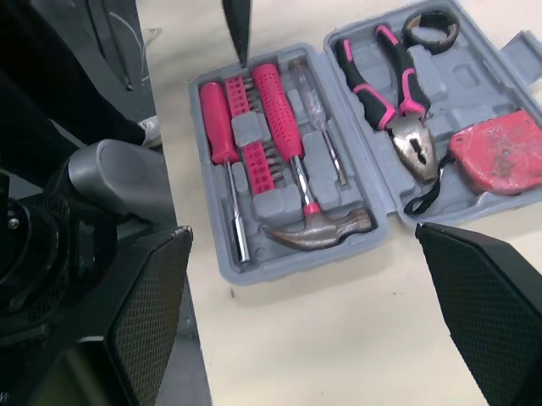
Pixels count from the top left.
> For my lab report, what is the width of the pink perforated handle at (x=283, y=124)?
About 22 mm
> The pink perforated handle at (x=283, y=124) vs the hammer, which is nearer the lens?
The hammer
> What's the distance between the pink perforated handle at (x=283, y=124) and the tool case at (x=475, y=84)?
About 154 mm
